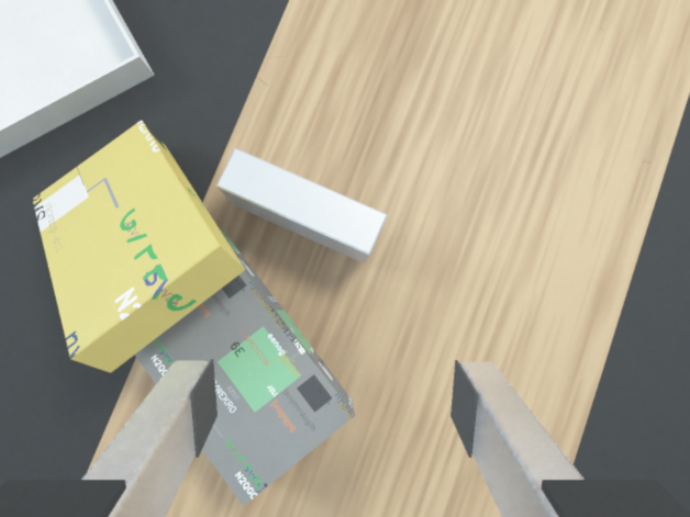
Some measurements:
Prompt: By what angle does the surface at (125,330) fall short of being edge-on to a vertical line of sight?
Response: 29°.

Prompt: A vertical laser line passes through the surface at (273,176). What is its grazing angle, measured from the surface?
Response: 90°.

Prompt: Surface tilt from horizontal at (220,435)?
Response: 0°.

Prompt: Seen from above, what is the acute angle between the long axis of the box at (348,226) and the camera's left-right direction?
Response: 24°.

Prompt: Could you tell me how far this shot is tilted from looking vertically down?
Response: 7°.

